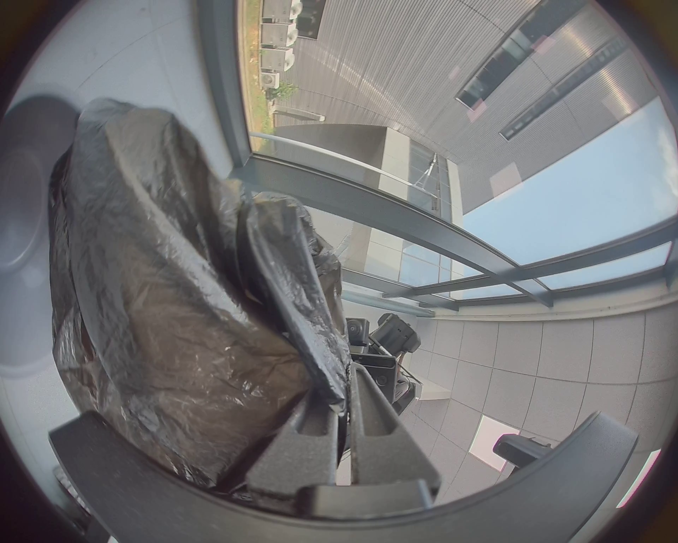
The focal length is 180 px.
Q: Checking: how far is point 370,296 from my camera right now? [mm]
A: 2981
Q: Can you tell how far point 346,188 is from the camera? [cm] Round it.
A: 79
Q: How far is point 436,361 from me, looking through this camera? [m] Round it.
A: 2.66
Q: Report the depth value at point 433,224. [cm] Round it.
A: 88
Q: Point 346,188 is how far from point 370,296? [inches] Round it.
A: 94
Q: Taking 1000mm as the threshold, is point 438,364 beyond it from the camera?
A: yes
